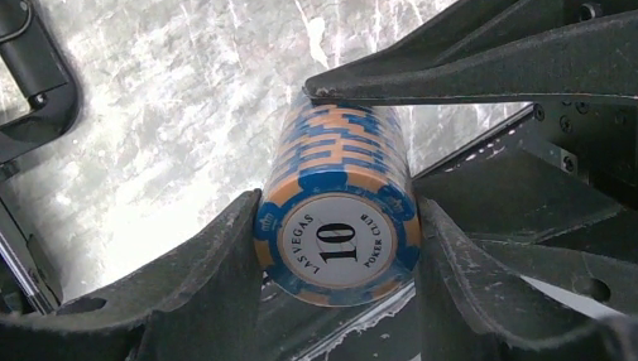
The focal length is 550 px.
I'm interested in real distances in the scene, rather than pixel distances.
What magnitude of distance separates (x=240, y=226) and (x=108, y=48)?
0.25 metres

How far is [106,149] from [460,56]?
24.9cm

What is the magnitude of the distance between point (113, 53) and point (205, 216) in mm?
114

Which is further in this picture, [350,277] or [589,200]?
[589,200]

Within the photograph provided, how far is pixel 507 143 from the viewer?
16.86 inches

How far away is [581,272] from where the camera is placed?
140 millimetres

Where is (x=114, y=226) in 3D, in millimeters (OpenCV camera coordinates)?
(-123, 27, 343)

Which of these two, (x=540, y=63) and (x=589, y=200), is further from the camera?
(x=589, y=200)

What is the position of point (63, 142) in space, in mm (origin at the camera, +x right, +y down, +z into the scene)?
(-146, -23, 326)

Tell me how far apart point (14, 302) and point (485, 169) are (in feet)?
0.81

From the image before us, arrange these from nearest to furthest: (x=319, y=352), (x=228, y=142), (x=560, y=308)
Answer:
(x=560, y=308) < (x=228, y=142) < (x=319, y=352)

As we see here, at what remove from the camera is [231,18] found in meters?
0.34

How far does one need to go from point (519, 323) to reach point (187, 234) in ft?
1.02

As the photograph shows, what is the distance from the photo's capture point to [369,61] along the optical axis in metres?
0.16

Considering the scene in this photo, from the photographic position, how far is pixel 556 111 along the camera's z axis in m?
0.18

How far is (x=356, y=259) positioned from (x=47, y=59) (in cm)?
24.2

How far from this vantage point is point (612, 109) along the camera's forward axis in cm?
15.2

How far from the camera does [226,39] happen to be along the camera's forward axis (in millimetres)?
344

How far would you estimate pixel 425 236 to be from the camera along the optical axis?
0.12 m

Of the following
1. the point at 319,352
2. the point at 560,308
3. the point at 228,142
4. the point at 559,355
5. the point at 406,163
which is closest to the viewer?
the point at 559,355

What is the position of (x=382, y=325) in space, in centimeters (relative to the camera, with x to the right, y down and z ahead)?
(4.8, 10.7, 41.1)

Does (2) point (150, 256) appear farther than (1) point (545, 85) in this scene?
Yes

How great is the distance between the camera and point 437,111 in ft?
1.32
